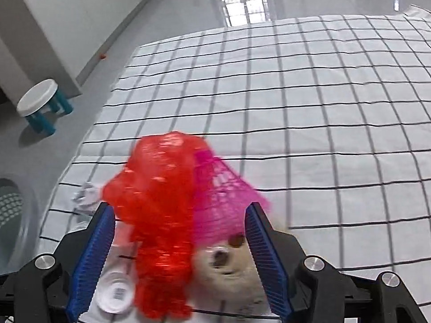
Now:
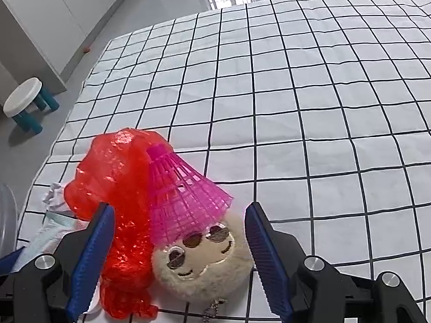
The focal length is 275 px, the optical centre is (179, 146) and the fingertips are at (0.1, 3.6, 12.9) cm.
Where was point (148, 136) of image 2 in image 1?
[195, 141]
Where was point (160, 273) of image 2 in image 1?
[204, 272]
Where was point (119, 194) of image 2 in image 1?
[165, 195]
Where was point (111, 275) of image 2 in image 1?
[152, 273]
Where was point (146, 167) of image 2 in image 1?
[193, 170]
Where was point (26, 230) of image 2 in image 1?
[50, 228]
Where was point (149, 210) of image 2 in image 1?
[193, 211]
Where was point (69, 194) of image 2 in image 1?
[110, 193]
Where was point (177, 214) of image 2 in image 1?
[221, 216]
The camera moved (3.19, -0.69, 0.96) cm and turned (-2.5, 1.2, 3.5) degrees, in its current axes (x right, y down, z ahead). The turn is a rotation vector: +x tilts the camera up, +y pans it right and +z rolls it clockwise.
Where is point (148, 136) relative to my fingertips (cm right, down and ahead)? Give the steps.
Match in image 1: (195, 141)
Lens distortion: small
Without the rotation = (195, 141) rotated by (2.5, -1.2, -3.5) degrees = (189, 128)
Disparity in x = 189 − 148 = 41 px
Pixels from centre = 189 − 179 = 10 px
Depth = (focal length × move right − pixels from centre × move ahead) ÷ disparity = (275 × 3.19 − 10 × 0.96) ÷ 41 = (877.25 − 9.6) ÷ 41 = 867.65 ÷ 41 = 21.2 cm
Right of the camera = (x − centre x) × depth ÷ focal length = (148 − 179) × 21.2 ÷ 275 = -2.4 cm
Down from the camera = (y − centre y) × depth ÷ focal length = (136 − 146) × 21.2 ÷ 275 = -0.8 cm
Offset = (right, down, depth) − fingertips = (-2.4, -0.8, 21.2) − (0.1, 3.6, 12.9) = (-2.5, -4.4, 8.3) cm
Is that point where the fingertips would close? no
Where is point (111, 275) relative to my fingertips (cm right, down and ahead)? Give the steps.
Match in image 1: (152, 273)
Lens distortion: too large to triangulate
Depth ≈ 18.3 cm
Right of the camera ≈ -5.1 cm
Down from the camera ≈ 9.6 cm
Offset = (right, down, depth) − fingertips = (-5.1, 9.6, 18.3) − (0.1, 3.6, 12.9) = (-5.2, 6.0, 5.4) cm
Is that point where the fingertips would close? no
